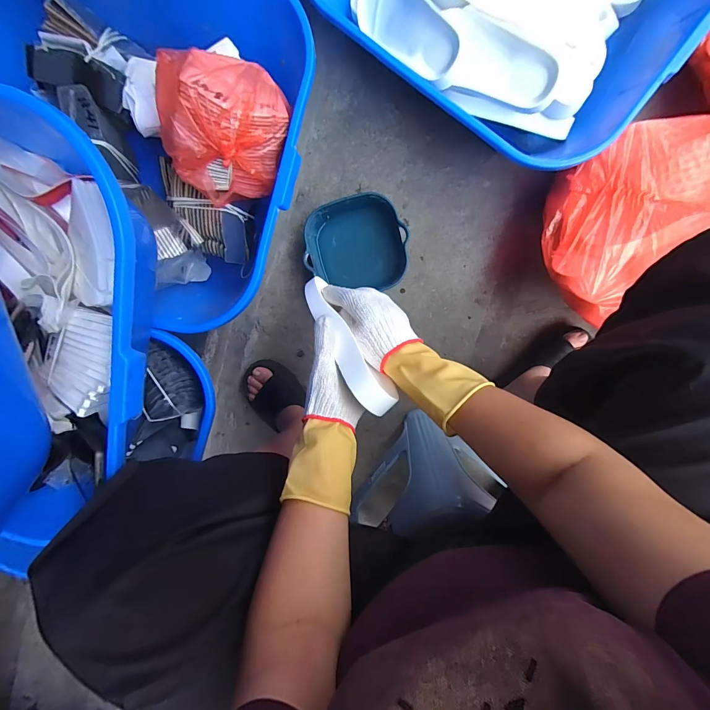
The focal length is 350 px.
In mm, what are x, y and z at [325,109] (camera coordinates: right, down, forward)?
(-61, -502, 716)

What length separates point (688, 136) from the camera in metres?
0.550

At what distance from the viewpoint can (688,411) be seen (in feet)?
0.942

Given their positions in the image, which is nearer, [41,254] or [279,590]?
[279,590]

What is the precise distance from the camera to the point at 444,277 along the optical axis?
743 millimetres

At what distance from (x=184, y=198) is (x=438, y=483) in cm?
61.4

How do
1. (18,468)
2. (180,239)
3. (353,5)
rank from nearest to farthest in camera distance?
1. (18,468)
2. (180,239)
3. (353,5)

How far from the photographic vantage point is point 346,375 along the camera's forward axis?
43.0 centimetres

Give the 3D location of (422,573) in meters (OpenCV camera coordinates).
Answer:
(0.062, 0.201, 0.322)

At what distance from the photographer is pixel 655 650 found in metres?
0.168

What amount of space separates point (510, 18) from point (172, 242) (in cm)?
66.0

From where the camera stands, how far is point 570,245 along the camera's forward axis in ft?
1.891

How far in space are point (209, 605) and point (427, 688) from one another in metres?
0.248

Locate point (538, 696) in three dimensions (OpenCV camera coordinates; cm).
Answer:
(8.5, 15.8, 16.2)

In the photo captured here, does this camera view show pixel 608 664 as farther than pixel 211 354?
No

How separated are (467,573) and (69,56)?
0.880 m

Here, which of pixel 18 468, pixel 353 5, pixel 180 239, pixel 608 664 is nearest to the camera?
pixel 608 664

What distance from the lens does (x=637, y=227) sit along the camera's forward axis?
54.6 centimetres

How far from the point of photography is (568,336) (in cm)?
69.9

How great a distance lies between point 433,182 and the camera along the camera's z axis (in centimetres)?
72.3

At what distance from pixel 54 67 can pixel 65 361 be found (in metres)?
0.494

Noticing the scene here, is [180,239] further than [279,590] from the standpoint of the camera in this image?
Yes

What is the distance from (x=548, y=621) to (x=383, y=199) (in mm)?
658
